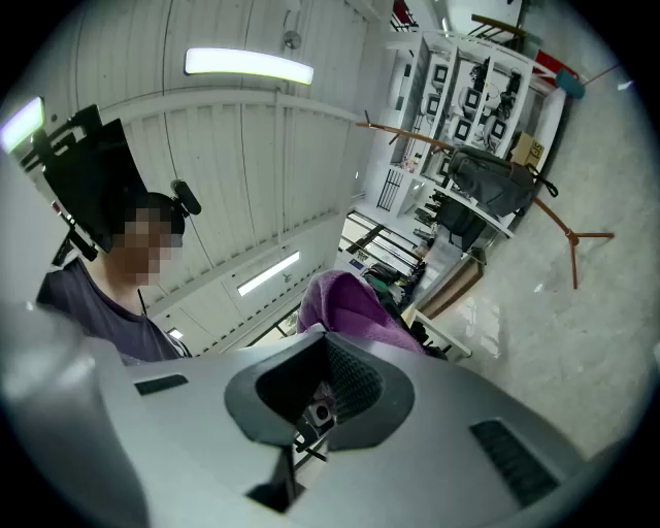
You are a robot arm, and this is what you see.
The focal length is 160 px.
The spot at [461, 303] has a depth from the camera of 181.4 centimetres.
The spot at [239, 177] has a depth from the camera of 152.5 centimetres.
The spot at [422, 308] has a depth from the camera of 279.4 centimetres.
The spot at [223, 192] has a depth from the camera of 147.7 centimetres.
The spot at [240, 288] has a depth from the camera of 202.8 centimetres.
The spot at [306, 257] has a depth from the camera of 375.3 centimetres.
